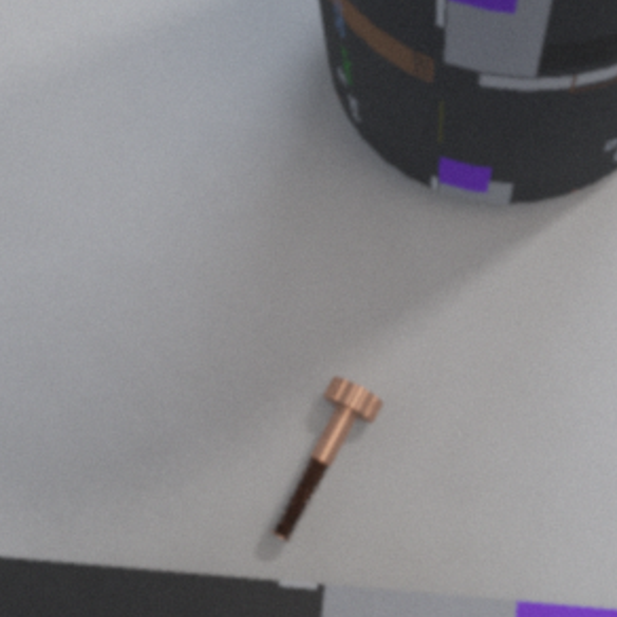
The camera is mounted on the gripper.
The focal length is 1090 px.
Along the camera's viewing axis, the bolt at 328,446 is 180 millimeters out.
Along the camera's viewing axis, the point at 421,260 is 194 millimeters out.
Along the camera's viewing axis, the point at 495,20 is 133 millimeters out.
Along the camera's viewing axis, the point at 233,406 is 190 millimeters out.
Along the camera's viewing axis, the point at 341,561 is 181 millimeters out.
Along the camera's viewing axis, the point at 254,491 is 185 millimeters out.
